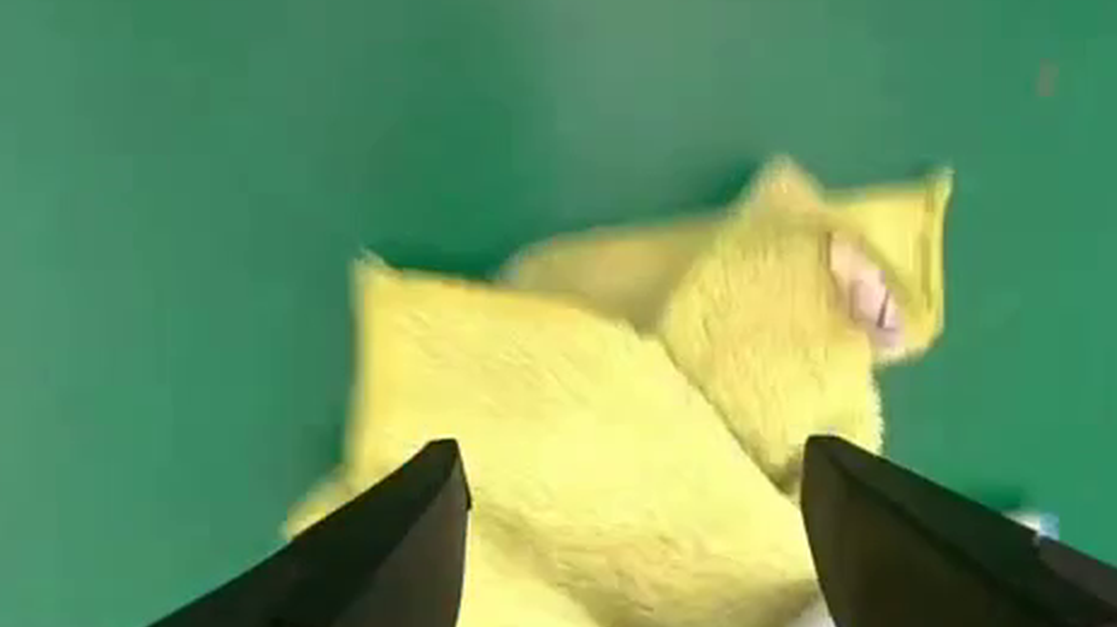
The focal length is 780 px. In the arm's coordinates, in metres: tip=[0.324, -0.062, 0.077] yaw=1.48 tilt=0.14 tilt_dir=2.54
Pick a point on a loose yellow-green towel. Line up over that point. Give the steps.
Loose yellow-green towel: at (582, 478)
Going straight down, the gripper lands at: (581, 368)
Gap right in the picture ≈ 0.000 m
Gap up in the picture ≈ -0.025 m
Picture right, in the arm's axes = (cos(yaw), sin(yaw)) = (cos(1.48), sin(1.48)) = (0.091, 0.996)
Picture up, in the arm's axes = (-sin(yaw), cos(yaw)) = (-0.996, 0.091)
Move = gap right × picture right + gap up × picture up = 0.000 × (0.091, 0.996) + (-0.025) × (-0.996, 0.091) = (0.025, -0.002) m
Target = tip + move = (0.324, -0.062) + (0.025, -0.002) = (0.349, -0.064) m
Length of the move = √(0.025² + (-0.002)²) = 0.025 m
Lined up before moving (within 0.02 m)? 0.025 ≥ 0.02, so no
